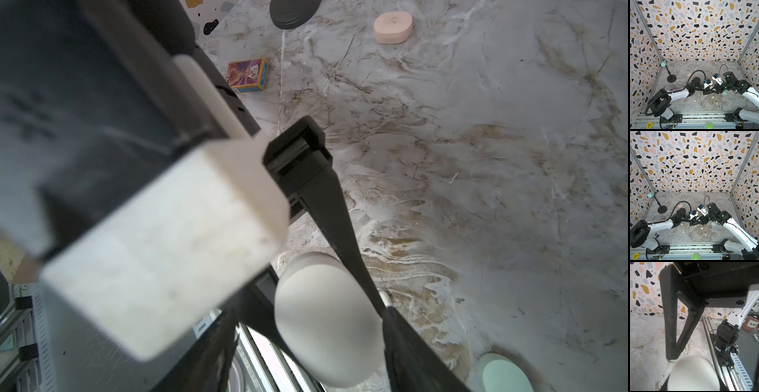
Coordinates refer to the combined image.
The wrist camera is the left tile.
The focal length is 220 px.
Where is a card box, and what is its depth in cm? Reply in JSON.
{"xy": [248, 74], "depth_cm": 44.4}
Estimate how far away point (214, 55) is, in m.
0.522
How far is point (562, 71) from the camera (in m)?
0.285
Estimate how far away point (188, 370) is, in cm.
6.2
